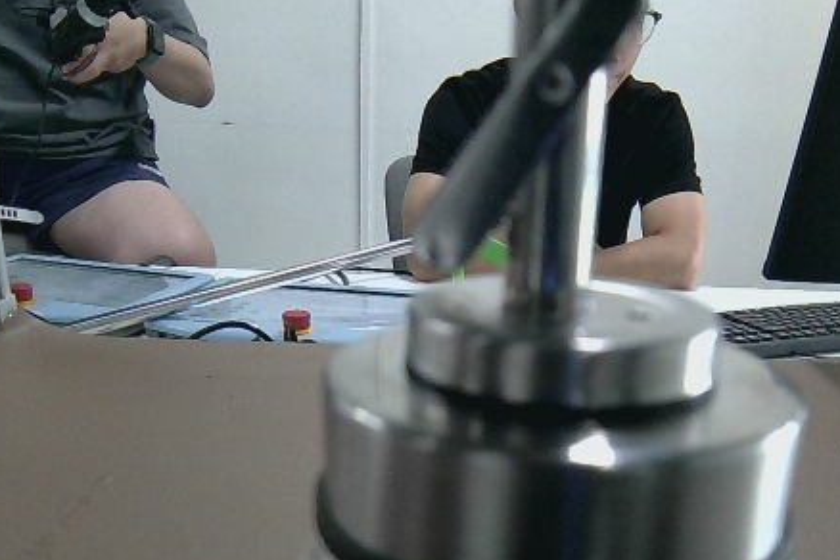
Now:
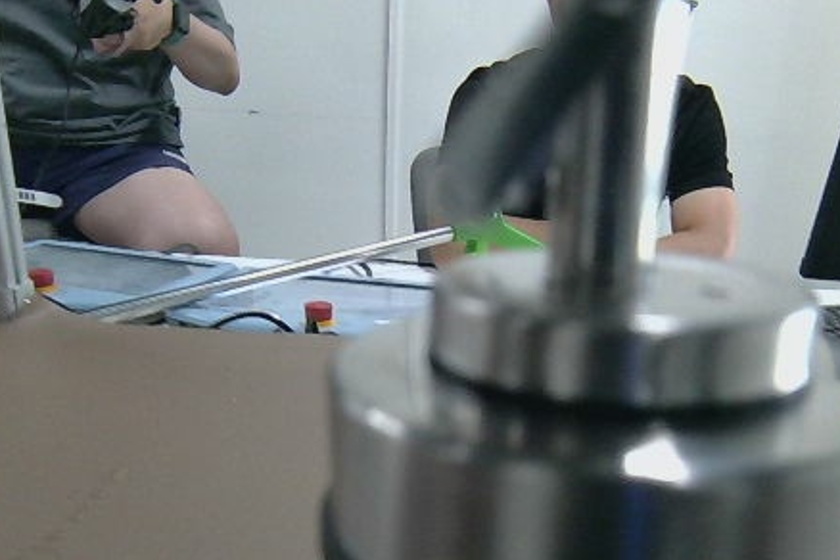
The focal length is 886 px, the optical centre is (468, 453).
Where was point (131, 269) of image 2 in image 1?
[109, 282]
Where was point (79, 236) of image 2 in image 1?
[55, 250]
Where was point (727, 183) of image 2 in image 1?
[696, 187]
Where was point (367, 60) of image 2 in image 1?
[339, 70]
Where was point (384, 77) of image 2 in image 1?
[357, 87]
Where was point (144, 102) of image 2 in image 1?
[119, 116]
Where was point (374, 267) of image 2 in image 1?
[350, 275]
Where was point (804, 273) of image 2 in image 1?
[767, 275]
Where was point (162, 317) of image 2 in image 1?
[141, 328]
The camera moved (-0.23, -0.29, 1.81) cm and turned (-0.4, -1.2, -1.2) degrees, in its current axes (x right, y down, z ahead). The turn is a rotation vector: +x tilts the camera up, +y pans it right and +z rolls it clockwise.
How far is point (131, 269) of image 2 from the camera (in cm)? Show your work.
Same point in image 1: (109, 282)
Lens distortion: small
Corrected for the turn = (109, 282) rotated by (0.4, 1.2, 1.2) degrees = (134, 270)
Disparity in x = 134 - 131 = 3 px, too small to triangulate
Depth by eye ≈ 105.9 cm
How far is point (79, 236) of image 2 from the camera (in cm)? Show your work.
Same point in image 1: (55, 250)
Lens distortion: small
Corrected for the turn = (55, 250) rotated by (0.4, 1.2, 1.2) degrees = (81, 237)
Disparity in x = 81 - 79 = 2 px, too small to triangulate
Depth by eye ≈ 150.9 cm
